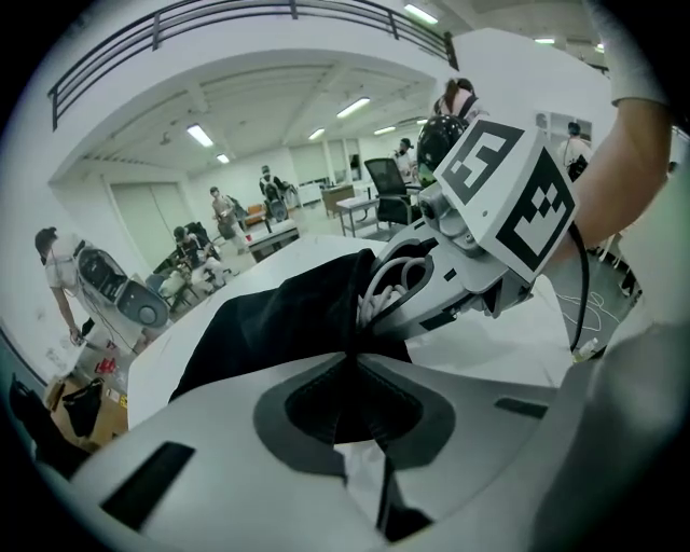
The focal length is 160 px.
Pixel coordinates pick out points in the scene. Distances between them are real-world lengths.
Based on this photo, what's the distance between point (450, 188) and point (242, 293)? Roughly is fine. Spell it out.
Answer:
seventeen inches
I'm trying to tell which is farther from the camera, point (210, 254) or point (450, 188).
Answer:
point (210, 254)
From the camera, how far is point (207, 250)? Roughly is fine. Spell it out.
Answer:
eighty-six inches
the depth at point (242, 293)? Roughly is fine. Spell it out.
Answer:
fourteen inches
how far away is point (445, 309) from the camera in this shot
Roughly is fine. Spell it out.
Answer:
four inches
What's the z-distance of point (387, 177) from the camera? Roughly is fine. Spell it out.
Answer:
fifty-eight inches
